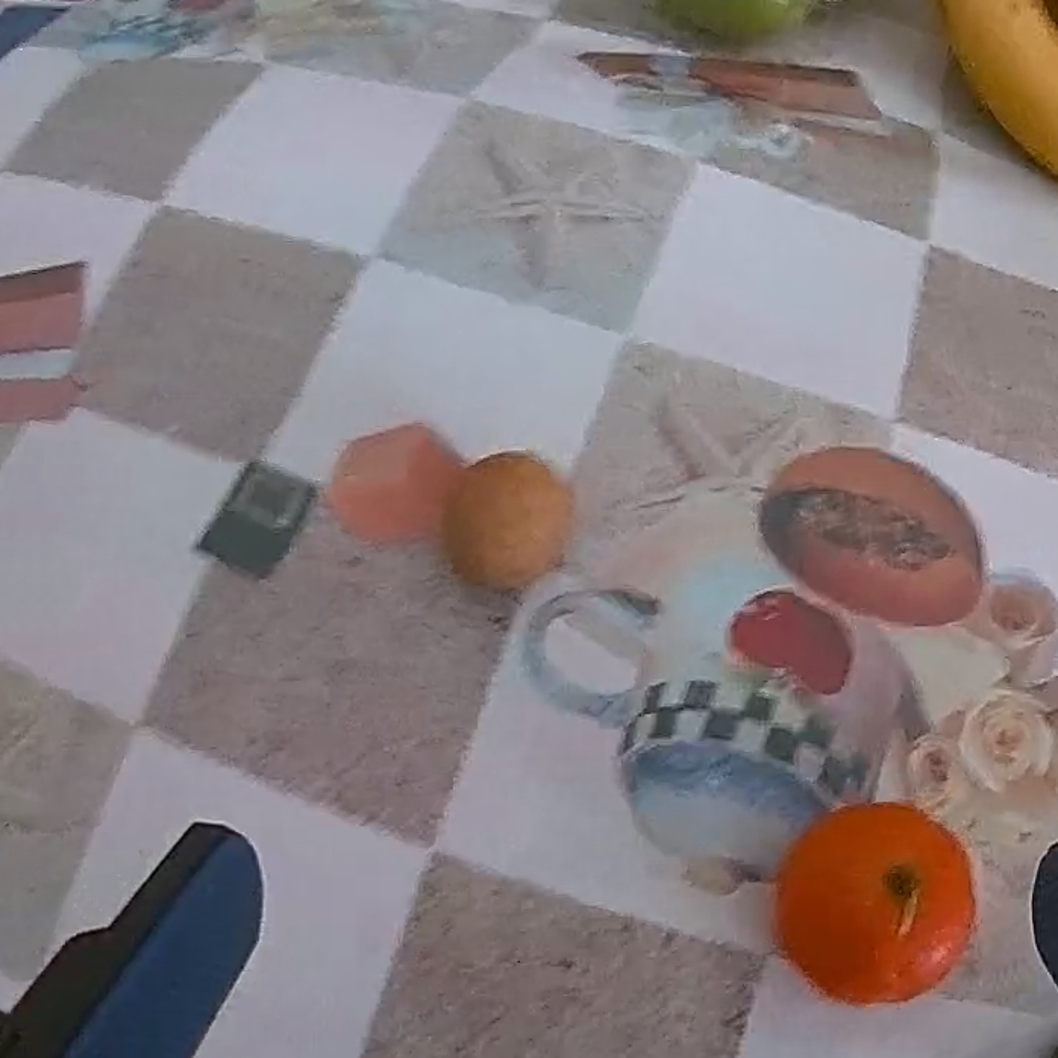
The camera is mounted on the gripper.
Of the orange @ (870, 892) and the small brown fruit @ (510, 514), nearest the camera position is the orange.
